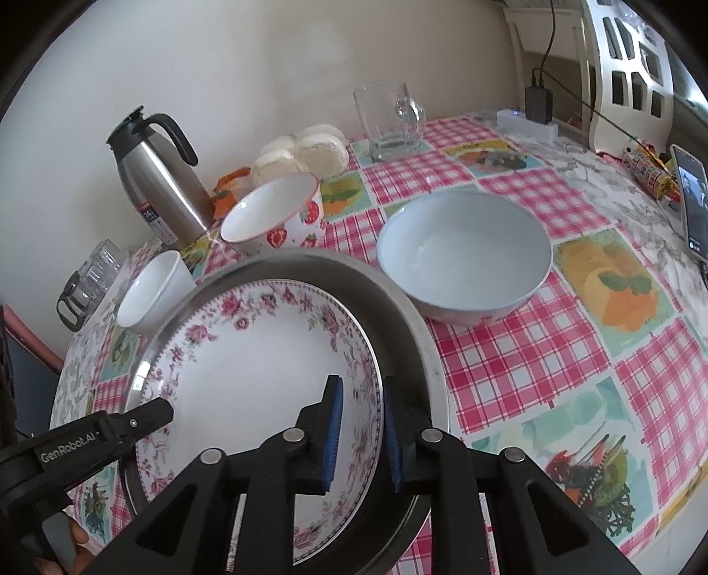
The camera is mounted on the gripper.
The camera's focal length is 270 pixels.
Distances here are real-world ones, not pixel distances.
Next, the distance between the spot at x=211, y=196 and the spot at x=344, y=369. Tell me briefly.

Just about 19 inches.

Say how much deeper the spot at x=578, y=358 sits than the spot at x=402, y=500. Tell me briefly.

Around 2 inches, I think.

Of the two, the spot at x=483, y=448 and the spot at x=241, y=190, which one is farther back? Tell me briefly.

The spot at x=241, y=190, by depth.

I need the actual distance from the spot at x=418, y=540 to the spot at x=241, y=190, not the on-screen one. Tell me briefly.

It comes to 19 inches.

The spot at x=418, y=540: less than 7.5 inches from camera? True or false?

true

